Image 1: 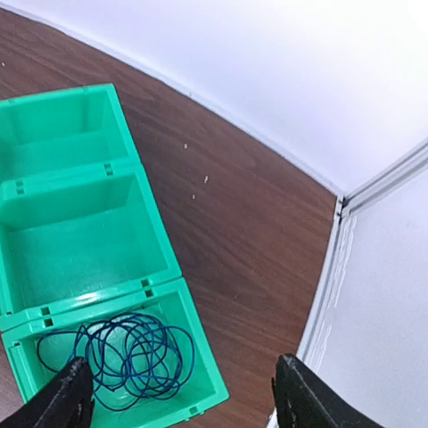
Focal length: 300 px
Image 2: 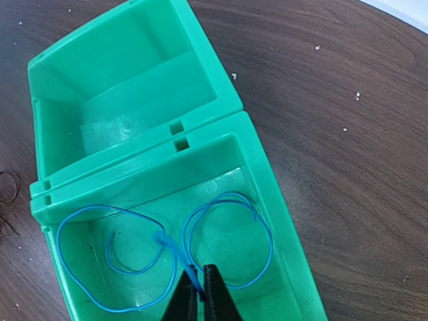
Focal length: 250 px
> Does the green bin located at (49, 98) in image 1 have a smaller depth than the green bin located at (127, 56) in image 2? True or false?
False
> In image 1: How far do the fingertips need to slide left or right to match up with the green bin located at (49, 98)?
Left 0.151 meters
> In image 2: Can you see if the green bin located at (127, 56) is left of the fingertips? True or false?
True
